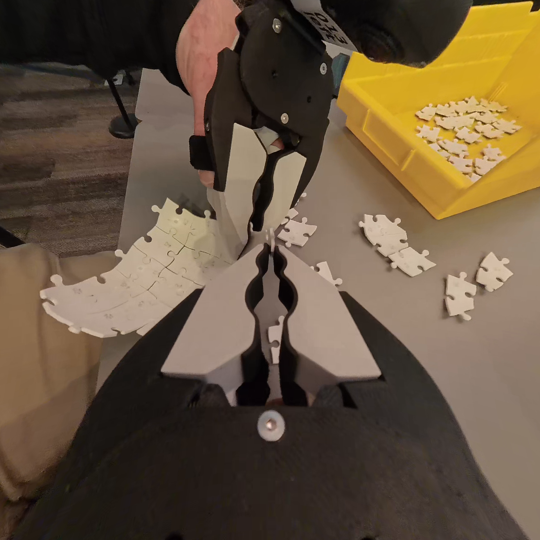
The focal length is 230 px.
(1) Quick one: depth of the spot at x=31, y=359? [m]
Solution: 0.19 m from the camera.
(2) What distance is the spot at x=290, y=140 from the camera at? [m]
Solution: I'd say 0.16 m.
(3) Which of these is closer to the viewer: the spot at x=323, y=236 or the spot at x=114, y=222?
Solution: Pretty sure it's the spot at x=323, y=236.
(4) What's the camera depth reading for the spot at x=292, y=226? [m]
Solution: 0.23 m, roughly.
(5) Find the distance between the spot at x=526, y=155 and the camera. [m]
Solution: 0.16 m or so.
